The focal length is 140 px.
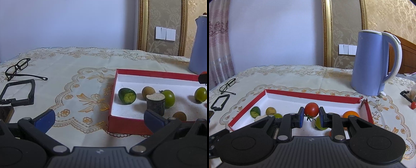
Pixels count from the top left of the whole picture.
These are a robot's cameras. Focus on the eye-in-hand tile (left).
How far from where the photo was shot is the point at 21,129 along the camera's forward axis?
0.08 metres

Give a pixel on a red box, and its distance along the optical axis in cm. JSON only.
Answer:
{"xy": [128, 126], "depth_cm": 18.2}

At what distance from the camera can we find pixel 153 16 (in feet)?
2.66

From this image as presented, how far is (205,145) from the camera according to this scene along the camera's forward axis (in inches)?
2.04

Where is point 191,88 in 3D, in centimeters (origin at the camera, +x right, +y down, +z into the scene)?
(24.1, 1.5, 31.3)

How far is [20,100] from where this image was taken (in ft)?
0.80

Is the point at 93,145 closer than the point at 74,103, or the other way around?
the point at 93,145

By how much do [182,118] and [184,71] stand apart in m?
0.34

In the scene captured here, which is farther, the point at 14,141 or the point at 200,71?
the point at 200,71

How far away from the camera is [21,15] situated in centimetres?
83.1

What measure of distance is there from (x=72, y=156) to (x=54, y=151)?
0.036 feet

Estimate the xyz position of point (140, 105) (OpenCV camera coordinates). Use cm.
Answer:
(7.2, 4.3, 25.7)

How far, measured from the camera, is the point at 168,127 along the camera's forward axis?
8.1 cm

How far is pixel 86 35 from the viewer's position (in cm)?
94.4

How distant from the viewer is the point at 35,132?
2.94 inches

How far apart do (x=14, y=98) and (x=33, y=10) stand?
906 millimetres

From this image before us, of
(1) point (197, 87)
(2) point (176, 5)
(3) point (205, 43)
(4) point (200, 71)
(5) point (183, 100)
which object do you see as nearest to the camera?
(5) point (183, 100)

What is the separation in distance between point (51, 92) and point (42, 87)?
0.04m
